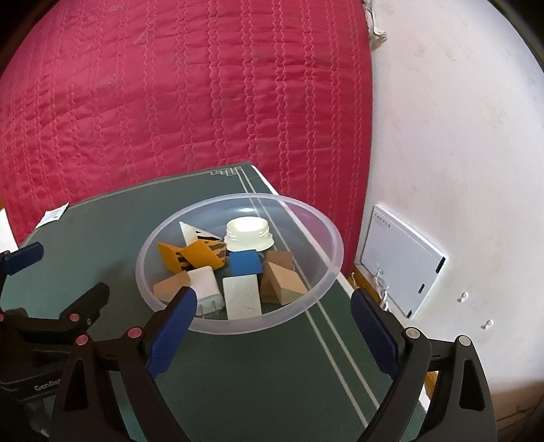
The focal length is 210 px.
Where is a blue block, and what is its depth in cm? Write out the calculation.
Pixel: (242, 263)
Edges: (229, 264), (260, 261)
Size in the image = sqrt((260 - 229)**2 + (264 - 261)**2) = 31 px
Real size ~ 3.1 cm
Depth = focal length * real size / size in the image = 210 * 3.1 / 31 = 21.0 cm
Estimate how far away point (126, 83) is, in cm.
38.5
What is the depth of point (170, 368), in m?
0.128
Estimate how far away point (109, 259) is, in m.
0.241
